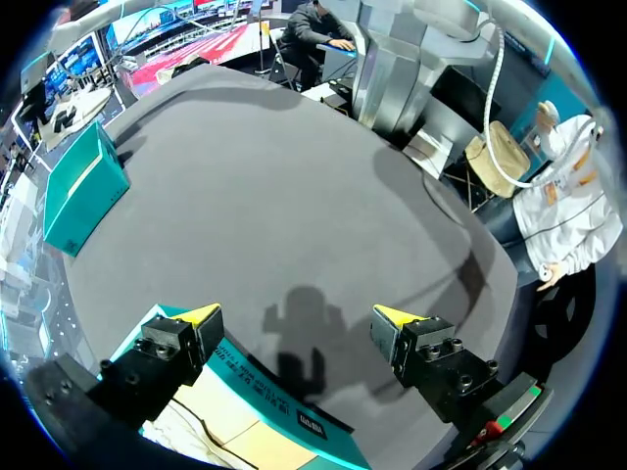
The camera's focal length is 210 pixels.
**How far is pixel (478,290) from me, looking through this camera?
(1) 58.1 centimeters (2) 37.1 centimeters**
(2) 37.1 centimeters

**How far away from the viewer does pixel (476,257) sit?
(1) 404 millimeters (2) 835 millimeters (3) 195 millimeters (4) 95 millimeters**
(1) 404 millimeters

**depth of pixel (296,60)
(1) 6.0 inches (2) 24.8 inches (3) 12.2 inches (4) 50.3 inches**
(4) 50.3 inches

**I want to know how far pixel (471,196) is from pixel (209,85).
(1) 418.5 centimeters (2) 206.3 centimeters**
(2) 206.3 centimeters

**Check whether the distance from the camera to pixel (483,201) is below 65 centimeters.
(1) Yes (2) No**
(2) No

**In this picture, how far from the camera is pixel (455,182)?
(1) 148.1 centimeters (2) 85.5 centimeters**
(1) 148.1 centimeters

